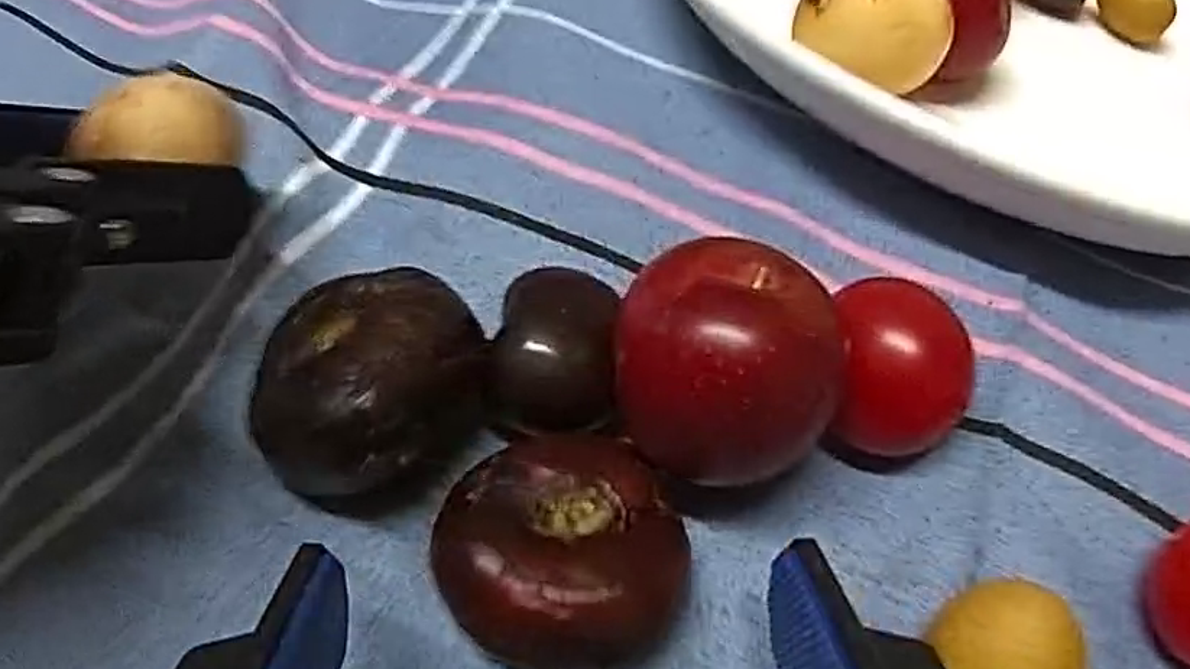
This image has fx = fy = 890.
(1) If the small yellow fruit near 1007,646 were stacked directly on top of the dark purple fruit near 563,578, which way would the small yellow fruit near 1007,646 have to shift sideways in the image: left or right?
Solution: left
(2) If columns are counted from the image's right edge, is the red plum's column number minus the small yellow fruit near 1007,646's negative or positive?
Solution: positive
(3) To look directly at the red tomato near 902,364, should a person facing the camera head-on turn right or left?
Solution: left
